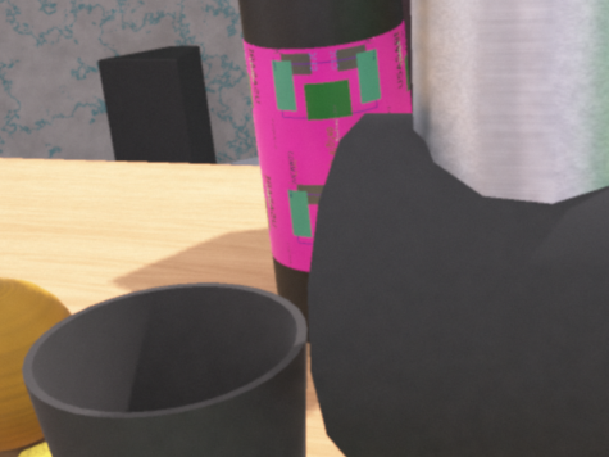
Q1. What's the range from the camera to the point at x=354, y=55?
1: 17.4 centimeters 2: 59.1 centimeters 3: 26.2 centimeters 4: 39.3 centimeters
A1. 2

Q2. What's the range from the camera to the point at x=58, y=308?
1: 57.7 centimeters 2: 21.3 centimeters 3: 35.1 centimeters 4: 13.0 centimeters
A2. 1

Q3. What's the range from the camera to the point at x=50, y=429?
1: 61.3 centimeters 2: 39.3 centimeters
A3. 2

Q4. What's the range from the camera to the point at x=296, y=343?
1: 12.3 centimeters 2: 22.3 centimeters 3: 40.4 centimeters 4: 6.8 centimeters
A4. 3

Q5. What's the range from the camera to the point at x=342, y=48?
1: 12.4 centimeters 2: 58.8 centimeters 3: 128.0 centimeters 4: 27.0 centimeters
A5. 2

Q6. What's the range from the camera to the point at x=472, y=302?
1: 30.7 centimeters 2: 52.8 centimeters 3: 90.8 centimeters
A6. 1

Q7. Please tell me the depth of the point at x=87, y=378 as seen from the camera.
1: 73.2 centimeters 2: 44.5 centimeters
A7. 2

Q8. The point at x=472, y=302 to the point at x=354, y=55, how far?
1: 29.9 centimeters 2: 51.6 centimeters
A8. 1

